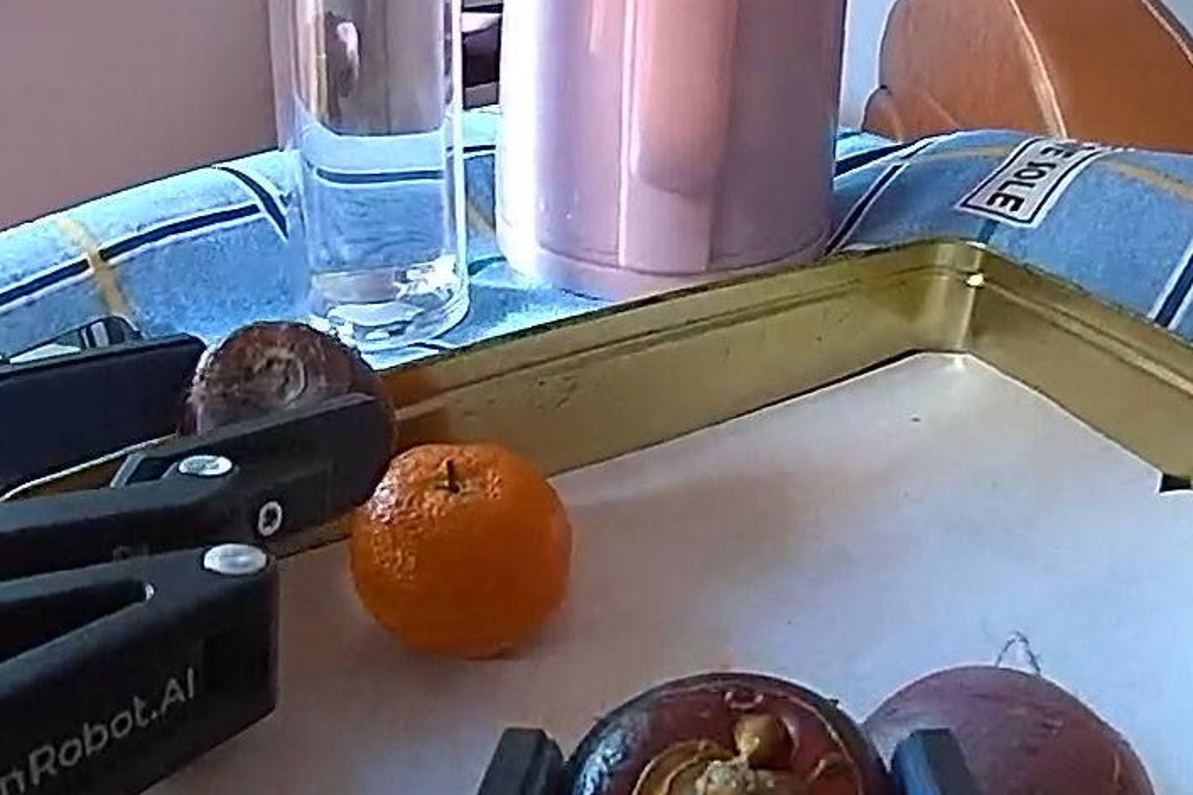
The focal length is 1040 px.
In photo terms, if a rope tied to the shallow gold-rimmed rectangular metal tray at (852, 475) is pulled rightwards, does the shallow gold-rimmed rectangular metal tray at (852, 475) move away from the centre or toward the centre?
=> Away from the centre
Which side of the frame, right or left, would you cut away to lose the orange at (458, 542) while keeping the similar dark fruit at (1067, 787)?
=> Left
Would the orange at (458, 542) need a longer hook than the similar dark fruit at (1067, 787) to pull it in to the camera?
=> Yes
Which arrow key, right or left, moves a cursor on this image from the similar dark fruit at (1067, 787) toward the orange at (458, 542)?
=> Left
